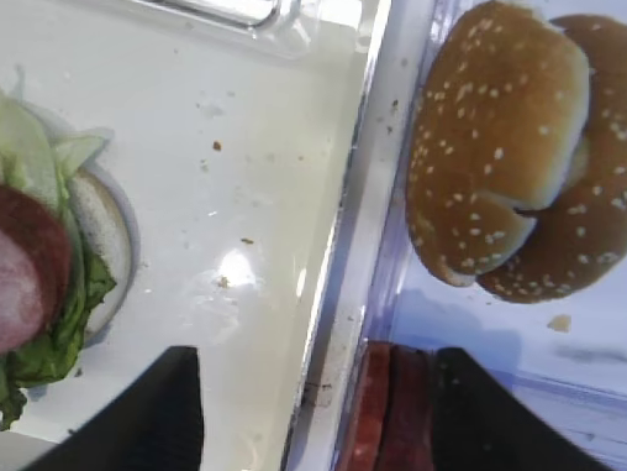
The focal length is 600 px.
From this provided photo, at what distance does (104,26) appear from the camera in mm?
248

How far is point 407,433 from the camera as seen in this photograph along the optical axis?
0.689 feet

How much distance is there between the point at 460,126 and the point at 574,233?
0.04 metres

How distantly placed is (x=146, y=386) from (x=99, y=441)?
16 mm

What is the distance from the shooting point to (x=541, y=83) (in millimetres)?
151

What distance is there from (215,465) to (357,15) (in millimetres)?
210

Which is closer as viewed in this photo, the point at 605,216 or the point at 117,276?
the point at 605,216

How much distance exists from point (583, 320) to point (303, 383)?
0.395 ft

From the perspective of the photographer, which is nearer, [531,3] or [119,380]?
[531,3]

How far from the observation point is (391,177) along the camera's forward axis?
0.25 metres

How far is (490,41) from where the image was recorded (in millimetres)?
167

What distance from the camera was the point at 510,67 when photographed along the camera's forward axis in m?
0.16

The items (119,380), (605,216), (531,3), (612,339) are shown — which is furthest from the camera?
(119,380)

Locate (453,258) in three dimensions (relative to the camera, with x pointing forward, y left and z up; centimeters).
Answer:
(17.8, -4.1, -0.7)

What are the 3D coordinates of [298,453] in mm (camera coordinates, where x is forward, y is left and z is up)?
(283, 7, -101)

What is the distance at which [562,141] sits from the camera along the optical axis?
15.1 centimetres

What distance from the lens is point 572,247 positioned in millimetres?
167

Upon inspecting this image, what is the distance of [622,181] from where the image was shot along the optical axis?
0.16 meters

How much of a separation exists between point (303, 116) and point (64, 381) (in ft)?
0.55

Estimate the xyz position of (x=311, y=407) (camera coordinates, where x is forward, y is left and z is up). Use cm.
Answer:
(27.7, 0.1, -7.8)

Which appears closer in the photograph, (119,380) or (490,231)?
(490,231)

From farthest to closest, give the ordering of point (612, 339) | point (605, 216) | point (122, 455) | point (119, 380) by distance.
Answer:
point (119, 380)
point (612, 339)
point (605, 216)
point (122, 455)

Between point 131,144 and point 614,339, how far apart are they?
22.0 cm
